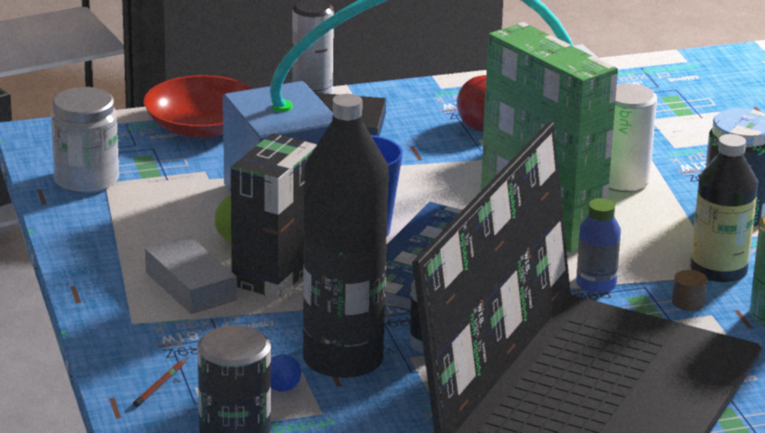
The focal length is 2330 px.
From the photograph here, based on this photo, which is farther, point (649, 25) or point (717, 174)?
point (649, 25)

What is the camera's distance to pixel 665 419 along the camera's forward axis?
7.981 feet

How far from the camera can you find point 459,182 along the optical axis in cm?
290.6

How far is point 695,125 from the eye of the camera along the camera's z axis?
3.061 meters

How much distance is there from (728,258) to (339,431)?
54.7cm

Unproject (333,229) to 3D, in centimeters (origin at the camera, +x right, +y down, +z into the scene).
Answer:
(-5.1, 1.4, 242.5)

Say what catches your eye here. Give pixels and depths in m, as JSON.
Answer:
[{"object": "bottle", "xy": [345, 247], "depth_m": 2.433}, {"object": "laptop", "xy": [548, 336], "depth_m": 2.573}]

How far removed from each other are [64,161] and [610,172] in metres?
0.669

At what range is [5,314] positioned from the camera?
4.006 metres

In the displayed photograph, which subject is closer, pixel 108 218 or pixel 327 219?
pixel 327 219

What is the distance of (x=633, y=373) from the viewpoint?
2509 mm

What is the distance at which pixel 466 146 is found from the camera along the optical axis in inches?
117.89

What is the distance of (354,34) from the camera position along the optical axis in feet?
13.287

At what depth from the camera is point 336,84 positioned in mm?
4087

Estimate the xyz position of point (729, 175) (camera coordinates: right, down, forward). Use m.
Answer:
(0.394, -0.047, 2.650)

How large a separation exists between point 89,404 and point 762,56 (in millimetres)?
1233

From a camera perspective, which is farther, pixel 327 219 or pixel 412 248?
pixel 412 248

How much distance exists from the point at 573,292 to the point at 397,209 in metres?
0.275
